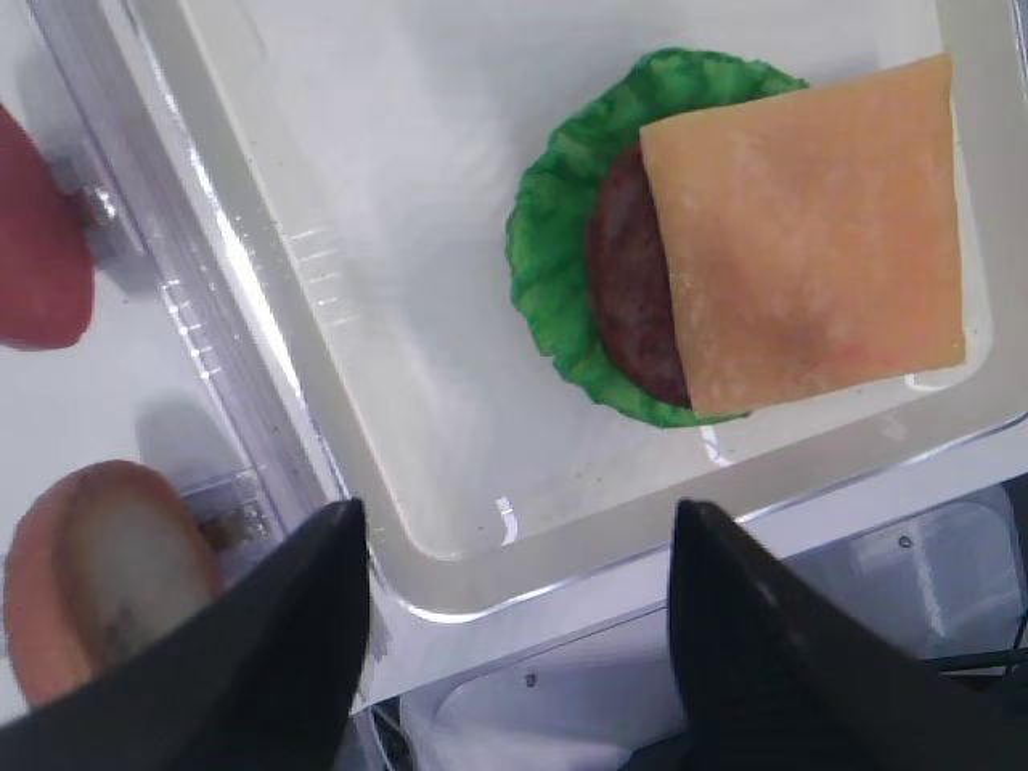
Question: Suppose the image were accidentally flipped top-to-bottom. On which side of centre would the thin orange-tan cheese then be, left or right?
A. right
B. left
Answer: A

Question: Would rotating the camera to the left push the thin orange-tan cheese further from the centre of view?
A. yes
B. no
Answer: A

